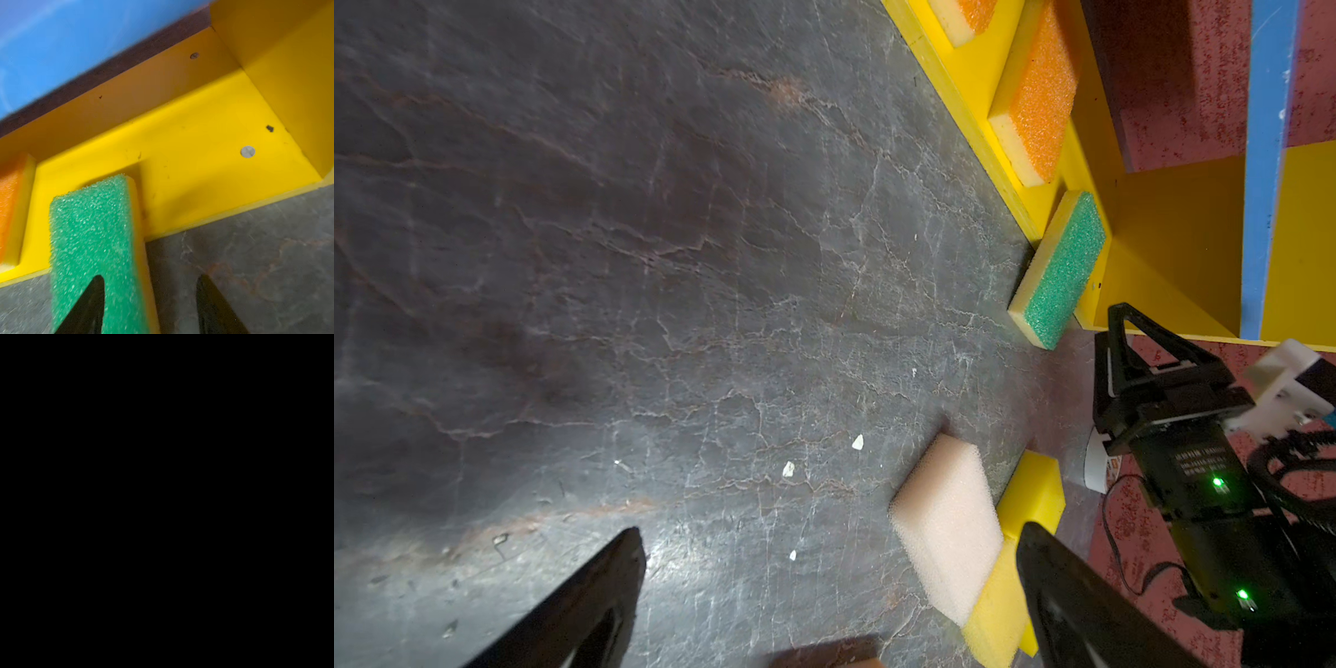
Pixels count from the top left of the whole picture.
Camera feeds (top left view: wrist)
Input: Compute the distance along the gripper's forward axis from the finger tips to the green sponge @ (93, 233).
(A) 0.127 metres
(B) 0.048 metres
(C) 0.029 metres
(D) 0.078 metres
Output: B
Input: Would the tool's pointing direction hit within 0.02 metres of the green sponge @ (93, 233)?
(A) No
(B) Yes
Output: A
